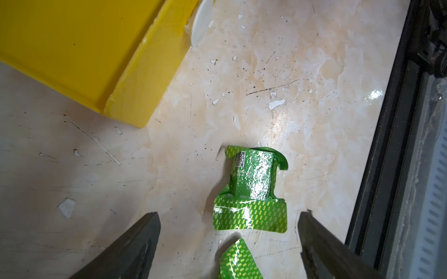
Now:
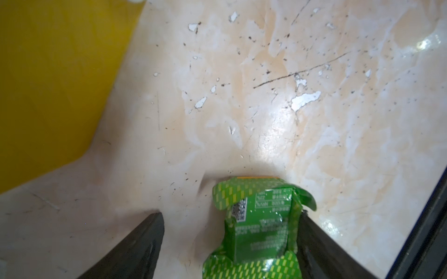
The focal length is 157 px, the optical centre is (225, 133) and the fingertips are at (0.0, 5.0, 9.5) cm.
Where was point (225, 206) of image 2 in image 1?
[232, 155]
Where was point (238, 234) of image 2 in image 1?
[239, 176]
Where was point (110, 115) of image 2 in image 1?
[162, 105]
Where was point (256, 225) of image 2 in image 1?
[250, 172]
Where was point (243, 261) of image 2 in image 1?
[241, 196]
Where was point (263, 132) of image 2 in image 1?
[253, 121]
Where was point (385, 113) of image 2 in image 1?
[325, 114]
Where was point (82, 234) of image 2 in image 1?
[132, 183]
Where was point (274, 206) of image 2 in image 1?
[262, 161]
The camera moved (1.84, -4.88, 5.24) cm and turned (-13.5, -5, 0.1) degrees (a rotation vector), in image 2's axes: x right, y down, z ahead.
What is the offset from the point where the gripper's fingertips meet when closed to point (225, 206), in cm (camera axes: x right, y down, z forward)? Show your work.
In image 1: (232, 155)
Lens distortion: small
With the camera's turn undone = (232, 155) rotated by (13.5, 5, -0.1) degrees = (246, 118)
Shift in y = 118 - 206 = -88 px
Pixels from centre = 118 - 133 = -15 px
Depth = (focal length * move down - pixels from centre * move ahead) / shift = (157 * (-4.88) - (-15) * 5.24) / (-88) = (-766.16 - (-78.6)) / (-88) = -687.56 / (-88) = 7.8 cm
Right of the camera: about 0.0 cm
Down from the camera: about 3.4 cm
From the fingertips = (right, down, depth) - fingertips = (0.0, 3.4, 7.8) - (0.0, 5.0, 9.5) = (0.0, -1.6, -1.7) cm
If I closed now, would that point be between the fingertips? no
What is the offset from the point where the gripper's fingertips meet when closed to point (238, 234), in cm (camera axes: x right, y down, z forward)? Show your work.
In image 1: (239, 176)
Lens distortion: small
With the camera's turn undone = (239, 176) rotated by (13.5, 5, -0.1) degrees = (252, 138)
Shift in y = 138 - 234 = -96 px
Pixels from centre = 138 - 133 = 5 px
Depth = (focal length * move down - pixels from centre * move ahead) / shift = (157 * (-4.88) - 5 * 5.24) / (-96) = (-766.16 - 26.2) / (-96) = -792.36 / (-96) = 8.3 cm
Right of the camera: about 0.7 cm
Down from the camera: about 5.0 cm
From the fingertips = (right, down, depth) - fingertips = (0.7, 5.0, 8.3) - (0.0, 5.0, 9.5) = (0.7, 0.0, -1.2) cm
If I closed now, would that point be between the fingertips? yes
